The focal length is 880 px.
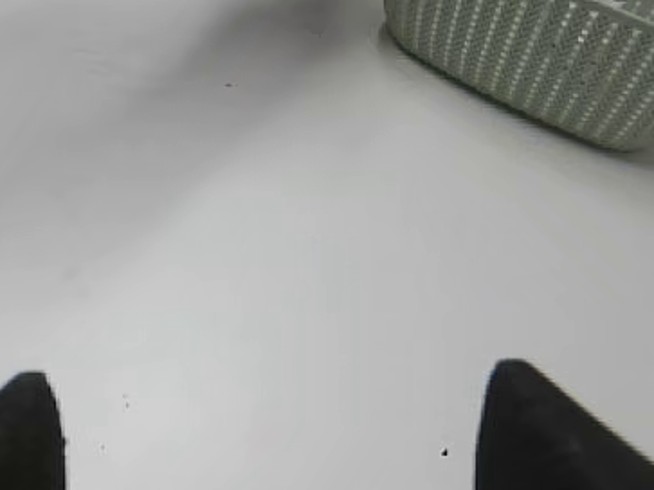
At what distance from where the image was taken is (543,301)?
0.421 m

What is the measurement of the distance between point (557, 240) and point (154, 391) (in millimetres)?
214

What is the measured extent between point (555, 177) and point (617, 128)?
4.0cm

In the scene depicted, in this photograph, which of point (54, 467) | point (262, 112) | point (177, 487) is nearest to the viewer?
point (54, 467)

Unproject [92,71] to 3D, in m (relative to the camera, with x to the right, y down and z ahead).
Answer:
(-0.126, -0.094, 0.472)

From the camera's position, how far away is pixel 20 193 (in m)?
0.414

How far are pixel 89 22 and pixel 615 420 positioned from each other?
34.5 cm

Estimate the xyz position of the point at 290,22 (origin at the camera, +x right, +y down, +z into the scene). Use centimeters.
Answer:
(-2.1, -13.1, 52.3)

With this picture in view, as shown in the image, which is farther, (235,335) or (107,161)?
(107,161)

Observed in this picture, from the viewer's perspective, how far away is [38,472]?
0.106 metres

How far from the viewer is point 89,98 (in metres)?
0.459

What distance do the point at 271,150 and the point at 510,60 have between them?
135 mm

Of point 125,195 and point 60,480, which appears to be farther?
point 125,195

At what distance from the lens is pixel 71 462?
0.338m

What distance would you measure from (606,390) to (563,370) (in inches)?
0.77

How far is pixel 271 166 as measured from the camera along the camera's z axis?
44.9 cm

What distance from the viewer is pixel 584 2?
0.427 metres

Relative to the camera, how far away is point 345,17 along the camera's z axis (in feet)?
1.752

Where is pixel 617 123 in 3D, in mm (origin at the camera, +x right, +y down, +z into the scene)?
(151, -63, 471)

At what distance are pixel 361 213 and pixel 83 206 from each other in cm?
13.4

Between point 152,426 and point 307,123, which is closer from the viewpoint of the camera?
point 152,426

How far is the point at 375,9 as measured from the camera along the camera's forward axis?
54.2cm

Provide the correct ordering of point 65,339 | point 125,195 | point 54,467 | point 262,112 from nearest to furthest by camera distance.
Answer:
point 54,467 < point 65,339 < point 125,195 < point 262,112
